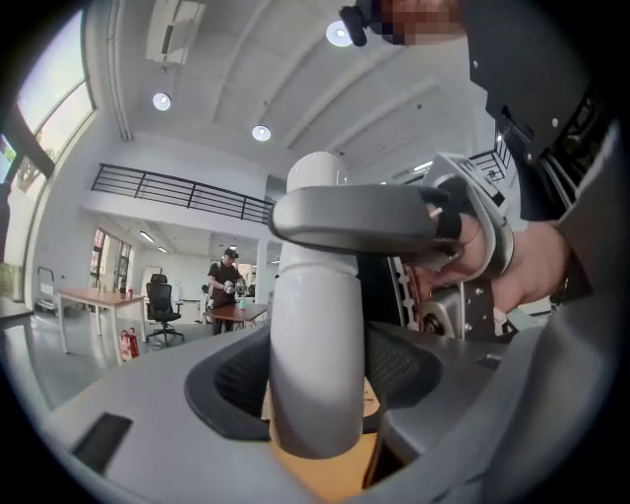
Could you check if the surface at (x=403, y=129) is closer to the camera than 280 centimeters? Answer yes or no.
No
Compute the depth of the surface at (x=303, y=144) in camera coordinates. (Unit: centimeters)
The depth of the surface at (x=303, y=144) is 666.7 centimeters.
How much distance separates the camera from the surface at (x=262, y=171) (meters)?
The surface at (x=262, y=171) sits 6.272 meters from the camera.
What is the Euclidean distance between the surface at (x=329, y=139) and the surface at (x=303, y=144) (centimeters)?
The 3D distance between the surface at (x=329, y=139) and the surface at (x=303, y=144) comes to 132.1 centimeters.
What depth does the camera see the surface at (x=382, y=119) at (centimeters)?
The surface at (x=382, y=119) lies at roughly 497.4 centimeters from the camera.
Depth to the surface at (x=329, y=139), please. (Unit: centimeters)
The surface at (x=329, y=139) sits 637.9 centimeters from the camera.
